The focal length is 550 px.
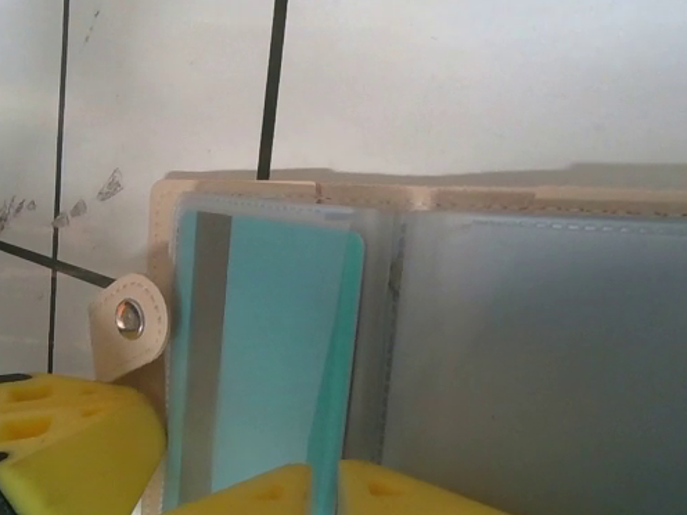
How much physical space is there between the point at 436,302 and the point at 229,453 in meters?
0.065

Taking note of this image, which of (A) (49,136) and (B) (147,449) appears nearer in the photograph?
(B) (147,449)

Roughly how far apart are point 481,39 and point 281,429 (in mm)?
84

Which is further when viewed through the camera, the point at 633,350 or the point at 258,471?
the point at 258,471

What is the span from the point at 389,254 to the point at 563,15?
46 mm

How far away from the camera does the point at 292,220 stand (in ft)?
0.368

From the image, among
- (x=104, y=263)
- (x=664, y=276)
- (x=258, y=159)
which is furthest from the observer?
(x=104, y=263)

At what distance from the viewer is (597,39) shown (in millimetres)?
83

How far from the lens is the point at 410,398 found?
3.85 inches

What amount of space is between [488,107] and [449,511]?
6.3cm

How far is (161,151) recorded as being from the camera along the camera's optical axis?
0.147 metres

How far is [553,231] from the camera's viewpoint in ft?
0.279

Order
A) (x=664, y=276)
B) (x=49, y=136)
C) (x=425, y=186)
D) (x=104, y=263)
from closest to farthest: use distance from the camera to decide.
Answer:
(x=664, y=276)
(x=425, y=186)
(x=104, y=263)
(x=49, y=136)

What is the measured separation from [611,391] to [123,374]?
0.114 m

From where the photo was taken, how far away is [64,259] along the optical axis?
0.182 m

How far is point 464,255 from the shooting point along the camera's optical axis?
9.3 cm

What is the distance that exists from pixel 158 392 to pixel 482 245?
0.095 meters

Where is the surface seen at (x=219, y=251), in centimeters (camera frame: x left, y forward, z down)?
(2.9, 12.6, -0.1)

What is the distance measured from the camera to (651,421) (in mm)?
76

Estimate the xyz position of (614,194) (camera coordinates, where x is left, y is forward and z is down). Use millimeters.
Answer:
(-39, 81, -9)

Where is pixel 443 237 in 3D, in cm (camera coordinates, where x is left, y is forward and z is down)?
(-1.7, 9.5, -0.3)

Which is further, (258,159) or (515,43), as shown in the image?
(258,159)

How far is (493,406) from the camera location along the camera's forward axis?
8.9cm
